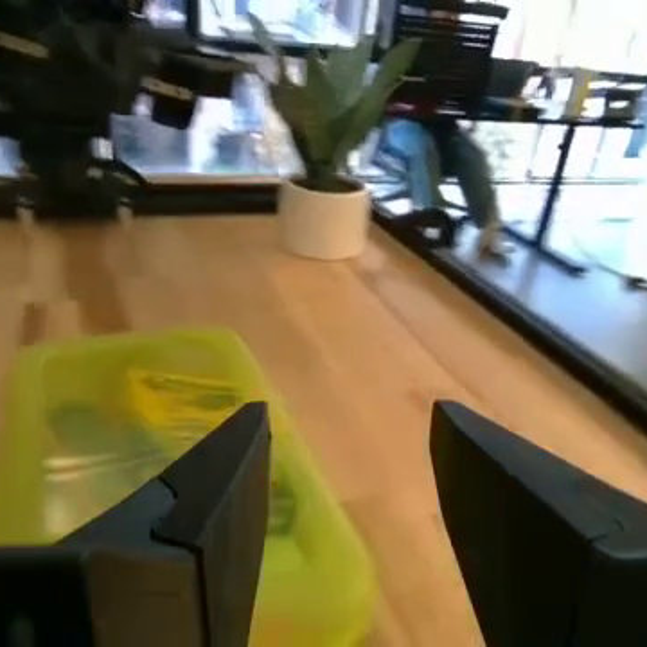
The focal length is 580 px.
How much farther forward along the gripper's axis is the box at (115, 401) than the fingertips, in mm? Approx. 212 millimetres
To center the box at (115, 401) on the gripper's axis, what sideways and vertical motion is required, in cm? Left 12.3 centimetres, down 10.9 centimetres
